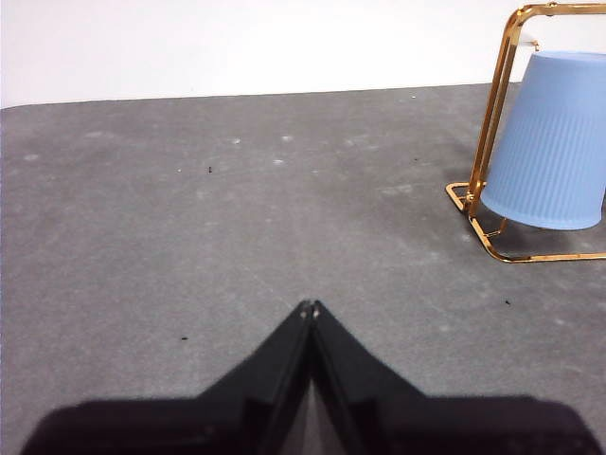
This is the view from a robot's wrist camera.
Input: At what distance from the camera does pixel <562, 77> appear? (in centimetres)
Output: 27 centimetres
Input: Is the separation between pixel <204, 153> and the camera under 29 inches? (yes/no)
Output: yes
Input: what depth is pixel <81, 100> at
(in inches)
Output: 26 inches
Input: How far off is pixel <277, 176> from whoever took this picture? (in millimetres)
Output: 460 millimetres
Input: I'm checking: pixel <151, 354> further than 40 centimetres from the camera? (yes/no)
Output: no
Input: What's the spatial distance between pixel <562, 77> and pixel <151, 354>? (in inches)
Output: 12 inches
